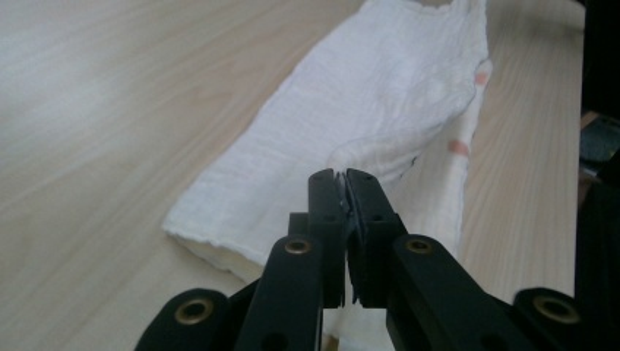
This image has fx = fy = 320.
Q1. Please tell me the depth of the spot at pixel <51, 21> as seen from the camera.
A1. 25.2 centimeters.

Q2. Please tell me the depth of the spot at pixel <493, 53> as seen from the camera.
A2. 31.1 centimeters.

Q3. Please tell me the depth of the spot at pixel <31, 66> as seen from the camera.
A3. 21.8 centimeters.

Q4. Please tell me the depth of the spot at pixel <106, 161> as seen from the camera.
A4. 18.2 centimeters.

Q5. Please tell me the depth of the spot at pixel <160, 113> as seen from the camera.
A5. 20.9 centimeters.

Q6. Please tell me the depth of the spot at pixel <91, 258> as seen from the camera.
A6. 15.0 centimeters.

